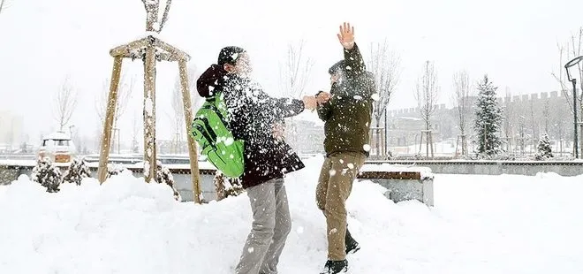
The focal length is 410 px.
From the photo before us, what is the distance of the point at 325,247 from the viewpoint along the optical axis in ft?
12.1

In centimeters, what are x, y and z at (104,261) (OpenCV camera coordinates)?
(-129, 86, 284)

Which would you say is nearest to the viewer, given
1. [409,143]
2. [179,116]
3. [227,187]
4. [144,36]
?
[144,36]

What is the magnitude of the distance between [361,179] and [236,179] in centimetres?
187

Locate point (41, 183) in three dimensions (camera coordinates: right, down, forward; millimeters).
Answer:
(-4781, 888, 7879)

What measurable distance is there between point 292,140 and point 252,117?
7.75 m

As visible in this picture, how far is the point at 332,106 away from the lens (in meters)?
3.58

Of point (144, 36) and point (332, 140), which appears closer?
point (332, 140)

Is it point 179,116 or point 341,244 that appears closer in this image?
point 341,244

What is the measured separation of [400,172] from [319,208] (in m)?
2.51

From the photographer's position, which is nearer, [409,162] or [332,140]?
[332,140]

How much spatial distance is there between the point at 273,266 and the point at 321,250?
748 millimetres

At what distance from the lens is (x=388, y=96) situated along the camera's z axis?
70.6ft

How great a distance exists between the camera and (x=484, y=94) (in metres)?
27.7

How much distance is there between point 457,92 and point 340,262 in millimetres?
28182

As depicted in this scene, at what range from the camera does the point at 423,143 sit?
60406 millimetres

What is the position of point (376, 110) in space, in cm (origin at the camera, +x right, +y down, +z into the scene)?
(437, -138, 2108)

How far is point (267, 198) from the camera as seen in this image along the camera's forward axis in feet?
8.98

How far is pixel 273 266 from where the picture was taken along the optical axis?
3.04 metres

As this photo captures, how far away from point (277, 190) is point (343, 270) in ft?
3.04

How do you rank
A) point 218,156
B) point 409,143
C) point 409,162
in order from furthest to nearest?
1. point 409,143
2. point 409,162
3. point 218,156

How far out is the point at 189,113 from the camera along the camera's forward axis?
16.3 feet

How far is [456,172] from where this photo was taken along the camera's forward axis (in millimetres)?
14242
